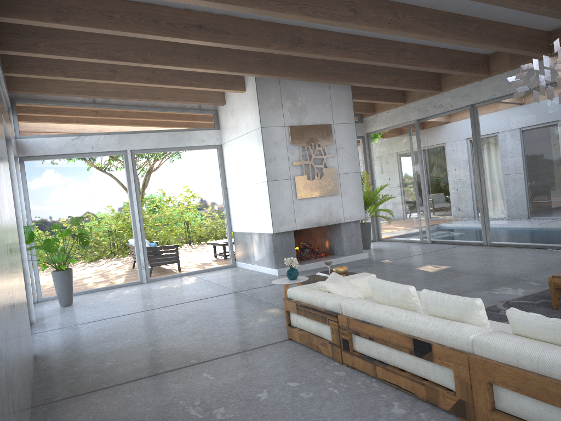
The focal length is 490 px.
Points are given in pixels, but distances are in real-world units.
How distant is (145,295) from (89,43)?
4.11m

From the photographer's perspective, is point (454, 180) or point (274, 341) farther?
point (454, 180)

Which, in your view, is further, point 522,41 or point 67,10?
point 522,41

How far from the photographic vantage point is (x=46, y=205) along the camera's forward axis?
9.06 m

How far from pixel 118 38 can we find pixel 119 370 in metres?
4.80

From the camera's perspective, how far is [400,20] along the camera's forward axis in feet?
20.8

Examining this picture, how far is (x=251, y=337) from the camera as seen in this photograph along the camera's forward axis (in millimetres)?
5071

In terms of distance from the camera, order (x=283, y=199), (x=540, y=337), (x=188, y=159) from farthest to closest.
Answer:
(x=188, y=159)
(x=283, y=199)
(x=540, y=337)

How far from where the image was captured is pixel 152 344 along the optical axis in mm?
5236

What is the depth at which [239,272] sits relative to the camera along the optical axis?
9.75 m

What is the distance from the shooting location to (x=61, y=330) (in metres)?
6.39

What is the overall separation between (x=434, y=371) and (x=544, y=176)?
6436 millimetres

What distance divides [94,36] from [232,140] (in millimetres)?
3642

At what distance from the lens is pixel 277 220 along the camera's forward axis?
8771 mm

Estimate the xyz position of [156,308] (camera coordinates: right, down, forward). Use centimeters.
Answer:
(-181, 144, 713)

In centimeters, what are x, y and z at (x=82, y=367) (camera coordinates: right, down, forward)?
(-192, 152, 471)

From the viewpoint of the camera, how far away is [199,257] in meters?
10.3

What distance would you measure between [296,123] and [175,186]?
9.74 ft

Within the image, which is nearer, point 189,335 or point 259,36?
point 189,335

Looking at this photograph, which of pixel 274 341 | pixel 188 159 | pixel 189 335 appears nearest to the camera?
pixel 274 341

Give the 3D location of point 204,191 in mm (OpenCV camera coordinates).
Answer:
(-1626, -405, 10413)

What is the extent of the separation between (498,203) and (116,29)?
7.16 m

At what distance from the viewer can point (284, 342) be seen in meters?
4.77
